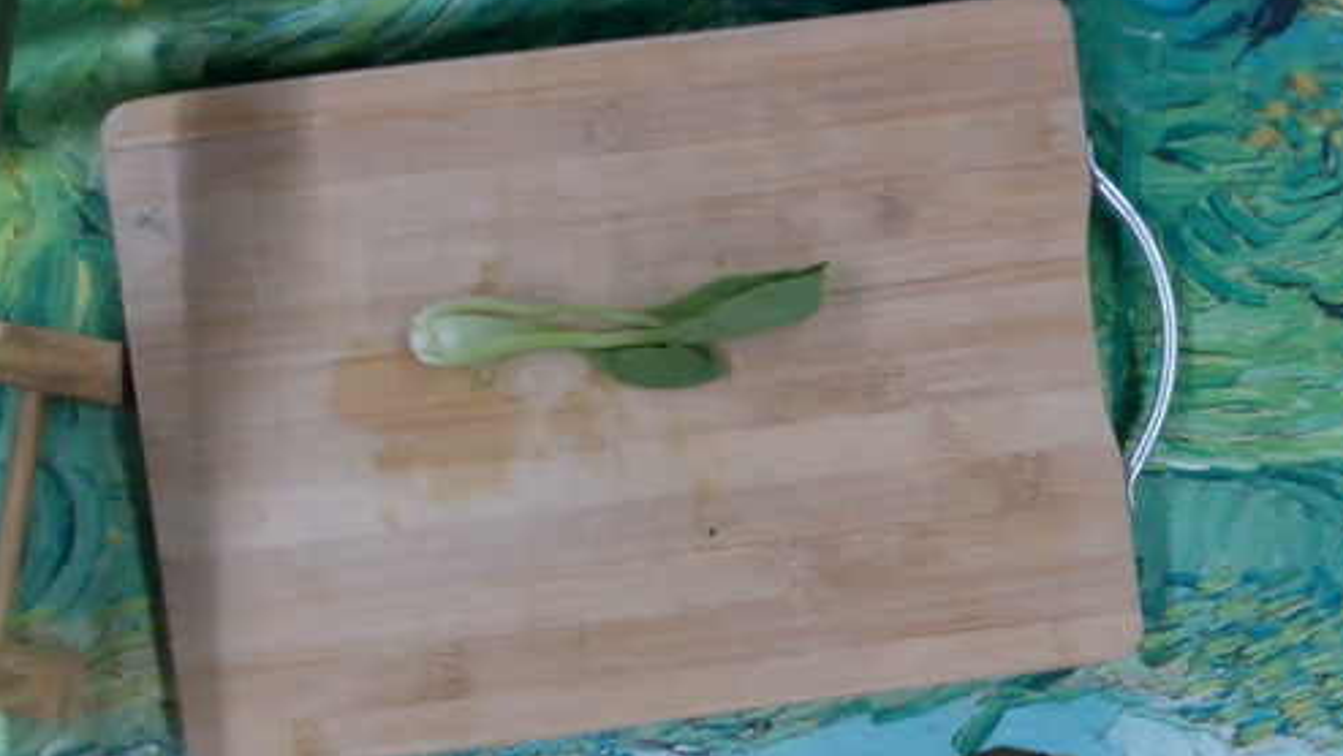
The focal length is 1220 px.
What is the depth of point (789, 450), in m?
0.424
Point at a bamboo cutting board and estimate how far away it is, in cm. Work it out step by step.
Pixel: (550, 556)
Endpoints: (145, 443), (1091, 325)
Apparent size = √((1091 − 145)² + (443 − 325)²) = 953 px
Physical size ≈ 32.6 cm
Depth = focal length × physical size / apparent size = 1220 × 32.6 / 953 = 41.7 cm
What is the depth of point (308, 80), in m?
0.417
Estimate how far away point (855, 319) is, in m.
0.424
